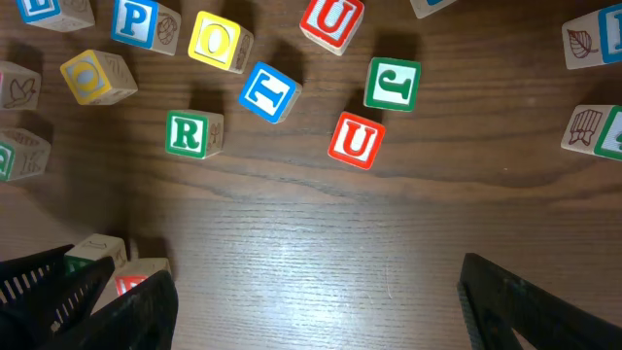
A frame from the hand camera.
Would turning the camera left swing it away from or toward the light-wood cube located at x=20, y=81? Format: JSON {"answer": "toward"}
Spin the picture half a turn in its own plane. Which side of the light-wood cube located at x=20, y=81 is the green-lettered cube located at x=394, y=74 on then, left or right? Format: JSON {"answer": "left"}
